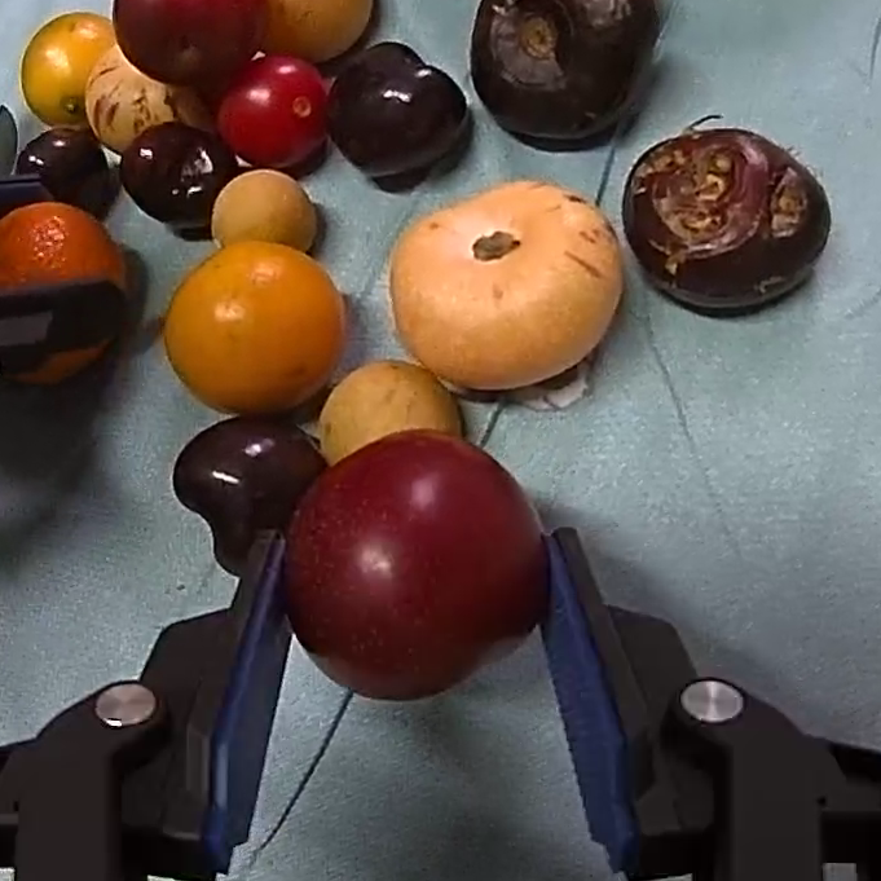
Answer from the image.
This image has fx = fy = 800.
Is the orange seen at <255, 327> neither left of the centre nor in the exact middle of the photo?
no
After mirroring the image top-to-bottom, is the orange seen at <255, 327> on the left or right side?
left
